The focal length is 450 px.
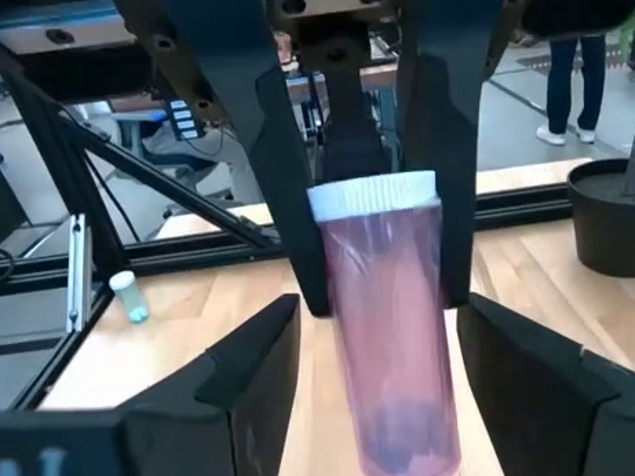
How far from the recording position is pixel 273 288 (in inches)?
22.48

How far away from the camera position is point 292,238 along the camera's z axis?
0.302ft

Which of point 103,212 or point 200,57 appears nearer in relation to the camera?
point 200,57

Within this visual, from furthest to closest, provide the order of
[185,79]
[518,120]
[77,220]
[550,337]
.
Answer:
[518,120]
[77,220]
[185,79]
[550,337]

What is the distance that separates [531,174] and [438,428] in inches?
28.23

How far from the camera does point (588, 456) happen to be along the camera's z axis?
6.0 cm

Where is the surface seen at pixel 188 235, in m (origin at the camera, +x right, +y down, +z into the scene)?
(-0.198, -0.004, 0.698)

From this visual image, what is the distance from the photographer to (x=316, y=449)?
0.36 metres

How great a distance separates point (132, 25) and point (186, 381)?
0.08 meters

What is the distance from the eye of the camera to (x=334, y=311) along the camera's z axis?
0.09 m

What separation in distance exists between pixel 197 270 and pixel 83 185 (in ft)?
0.60

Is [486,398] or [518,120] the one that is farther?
[518,120]

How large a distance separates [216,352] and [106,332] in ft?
1.81

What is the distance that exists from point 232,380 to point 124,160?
57.2 centimetres

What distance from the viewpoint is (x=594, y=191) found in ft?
1.46

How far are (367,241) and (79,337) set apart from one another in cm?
57.3

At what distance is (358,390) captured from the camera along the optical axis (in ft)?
0.30

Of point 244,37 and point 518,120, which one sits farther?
point 518,120

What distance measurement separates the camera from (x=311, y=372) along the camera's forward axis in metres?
0.43

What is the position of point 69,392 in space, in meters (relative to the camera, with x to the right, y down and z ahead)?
(-0.257, 0.161, 0.477)

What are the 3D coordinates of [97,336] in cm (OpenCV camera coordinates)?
(-26.6, 11.9, 55.5)

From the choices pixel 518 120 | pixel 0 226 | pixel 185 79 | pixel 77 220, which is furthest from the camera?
pixel 518 120

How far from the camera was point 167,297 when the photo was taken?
0.60 meters
